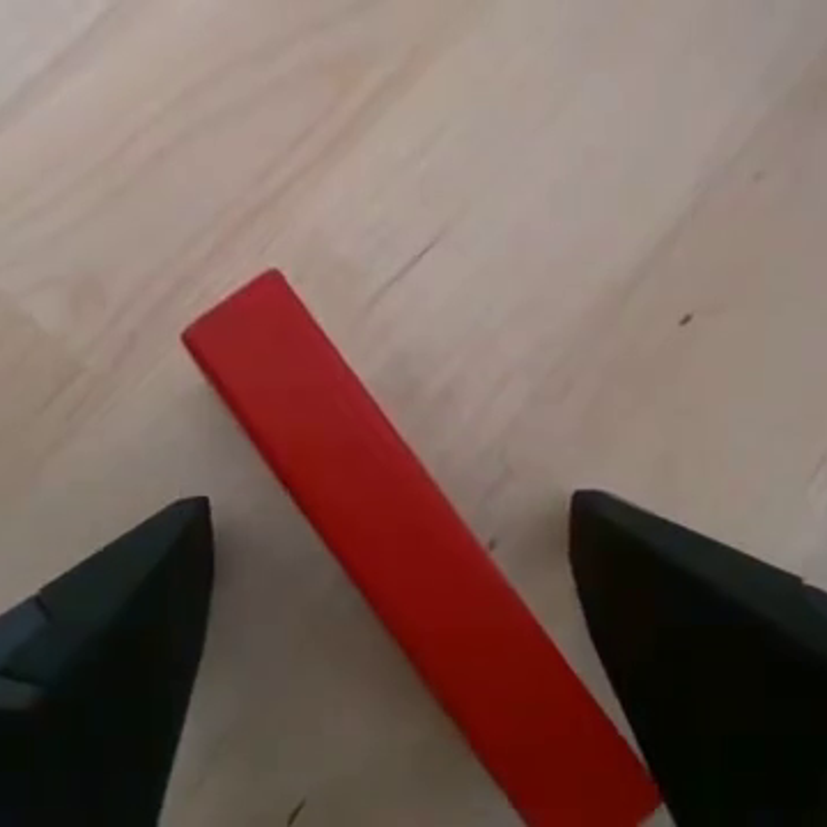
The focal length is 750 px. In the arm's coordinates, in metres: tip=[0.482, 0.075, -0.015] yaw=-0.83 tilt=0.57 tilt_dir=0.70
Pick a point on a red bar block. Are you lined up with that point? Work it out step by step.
Red bar block: at (520, 704)
Going straight down, the gripper lands at: (392, 533)
Offset right in the image: about 0.012 m
Offset up in the image: about -0.020 m
Image right, in the arm's axes = (cos(yaw), sin(yaw)) = (cos(-0.83), sin(-0.83)) = (0.675, -0.738)
Image up, in the arm's axes = (-sin(yaw), cos(yaw)) = (0.738, 0.675)
Move = offset right * image right + offset up * image up = 0.012 * (0.675, -0.738) + (-0.020) * (0.738, 0.675) = (-0.007, -0.022) m
Target = tip + move = (0.482, 0.075) + (-0.007, -0.022) = (0.475, 0.053) m
Length of the move = sqrt((-0.007)^2 + (-0.022)^2) = 0.023 m
Lined up (within 0.02 m)? 0.023 >= 0.02, so no
